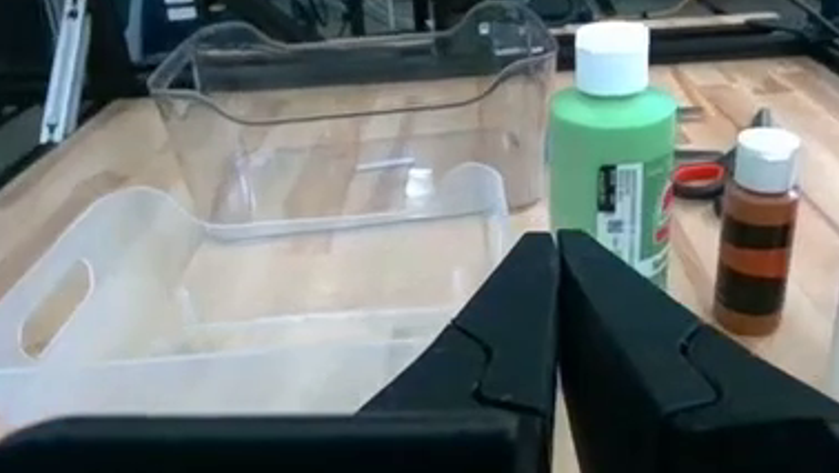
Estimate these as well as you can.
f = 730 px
Vertical direction in the photo, the white cap at 613,41 to the brownish bottle at 760,194: down.
The horizontal direction the green bottle at 613,116 must move in the image to reach the brownish bottle at 760,194 is right.
The green bottle at 613,116 is the target; the vertical direction the white cap at 613,41 needs to travel in the image is down.
